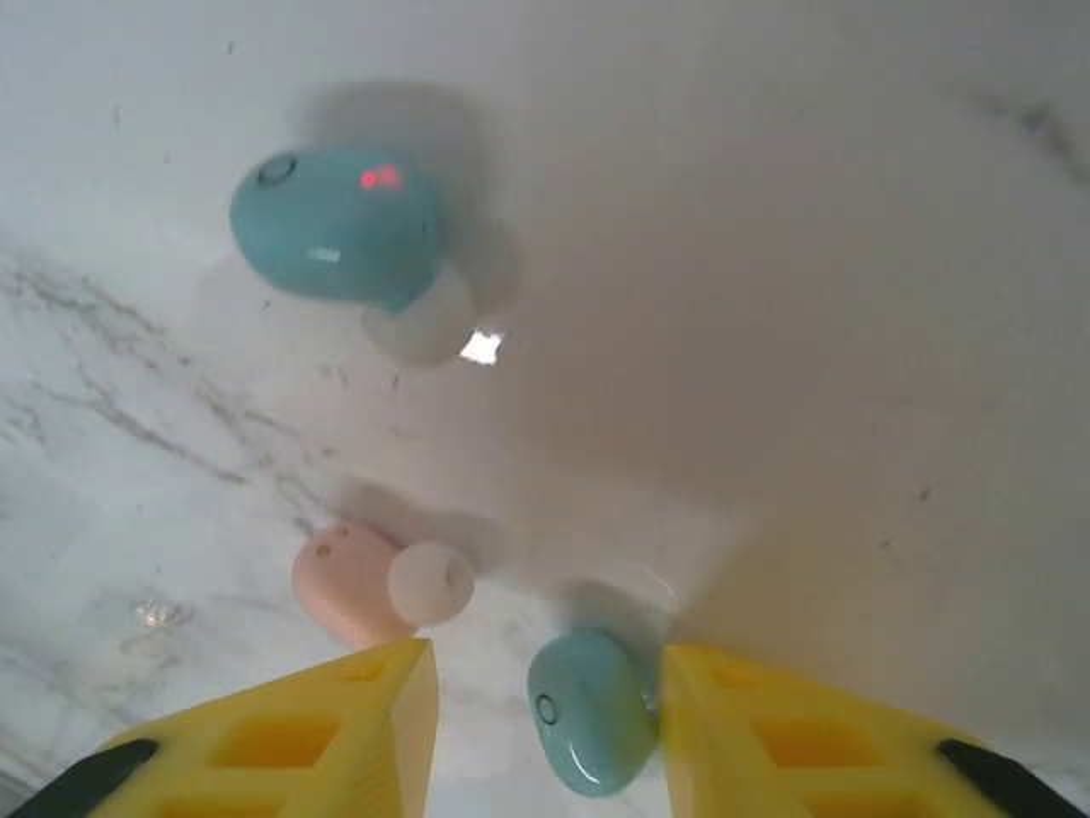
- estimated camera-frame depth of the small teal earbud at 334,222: 0.06 metres.
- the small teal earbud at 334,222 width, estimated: 0.02 metres.
